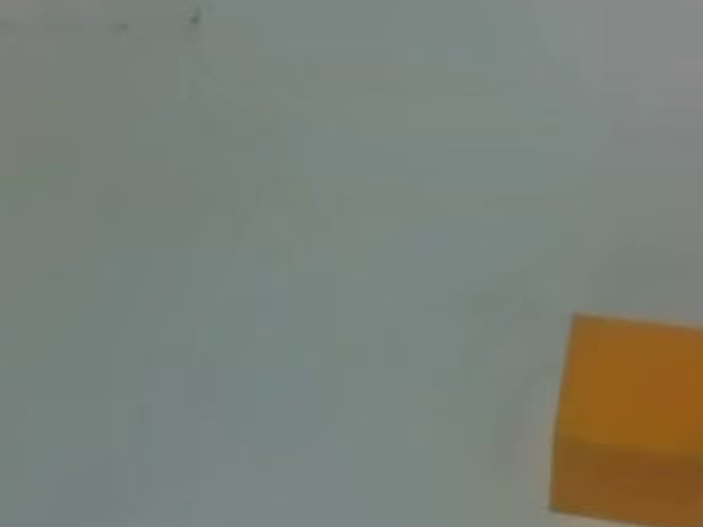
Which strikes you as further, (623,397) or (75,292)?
(75,292)

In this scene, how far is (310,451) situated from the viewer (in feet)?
1.340

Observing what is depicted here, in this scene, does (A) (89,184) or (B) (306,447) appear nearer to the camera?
(B) (306,447)

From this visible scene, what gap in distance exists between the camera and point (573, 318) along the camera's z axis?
1.304ft

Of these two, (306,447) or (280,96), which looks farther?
(280,96)

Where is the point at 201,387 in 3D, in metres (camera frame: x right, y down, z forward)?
(-0.044, 0.037, 0.426)

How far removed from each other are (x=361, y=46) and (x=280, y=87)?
34mm

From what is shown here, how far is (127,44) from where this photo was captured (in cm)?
53.2

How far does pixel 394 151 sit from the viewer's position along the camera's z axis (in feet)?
1.594

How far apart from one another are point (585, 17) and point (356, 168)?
105 mm

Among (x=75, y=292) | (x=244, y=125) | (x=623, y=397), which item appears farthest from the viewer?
(x=244, y=125)

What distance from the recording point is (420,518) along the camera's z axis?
1.286ft

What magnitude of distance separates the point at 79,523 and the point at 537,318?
147 millimetres

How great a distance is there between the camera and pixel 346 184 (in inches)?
18.80

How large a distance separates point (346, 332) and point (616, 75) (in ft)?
0.460

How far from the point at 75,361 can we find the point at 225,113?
0.374ft

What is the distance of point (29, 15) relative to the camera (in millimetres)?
547

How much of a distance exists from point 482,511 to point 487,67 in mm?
178

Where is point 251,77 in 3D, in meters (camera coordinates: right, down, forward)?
(-0.035, -0.066, 0.515)

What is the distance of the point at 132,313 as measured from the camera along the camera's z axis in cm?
44.7

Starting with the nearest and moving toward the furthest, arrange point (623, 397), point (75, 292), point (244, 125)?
point (623, 397)
point (75, 292)
point (244, 125)

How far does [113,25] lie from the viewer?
0.539 metres

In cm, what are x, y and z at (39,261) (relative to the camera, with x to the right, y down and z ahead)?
(-10.1, -0.1, 46.3)
